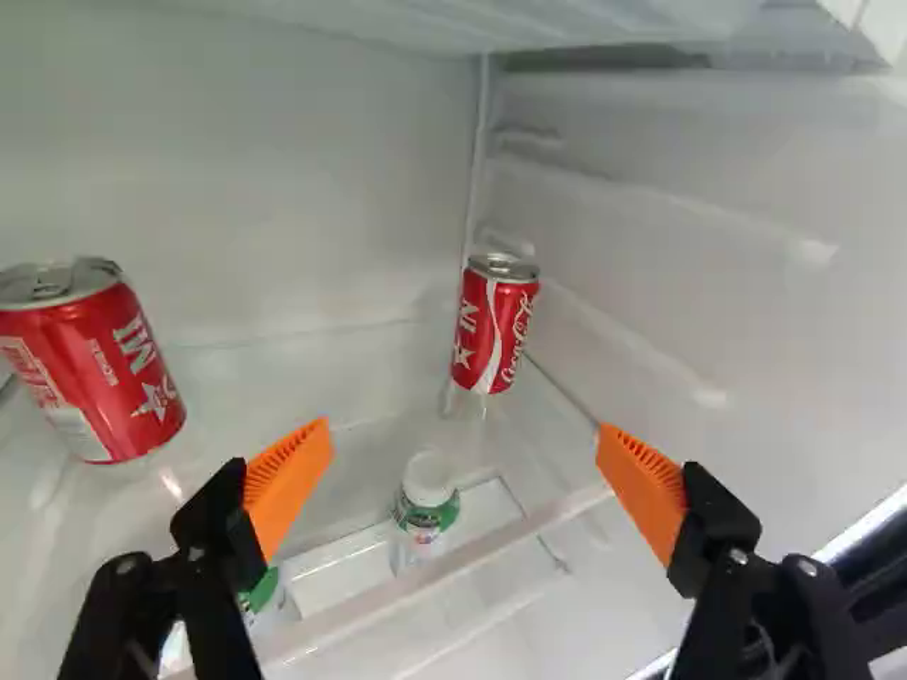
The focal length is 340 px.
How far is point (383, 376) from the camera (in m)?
0.40
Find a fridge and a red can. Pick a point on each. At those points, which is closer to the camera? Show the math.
Fridge: at (291, 169), depth ≈ 26.0 cm
Red can: at (499, 291), depth ≈ 22.8 cm
Compare the depths: 22.8 < 26.0
Closer: red can
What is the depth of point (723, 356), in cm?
18.3
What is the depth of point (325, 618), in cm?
14.1
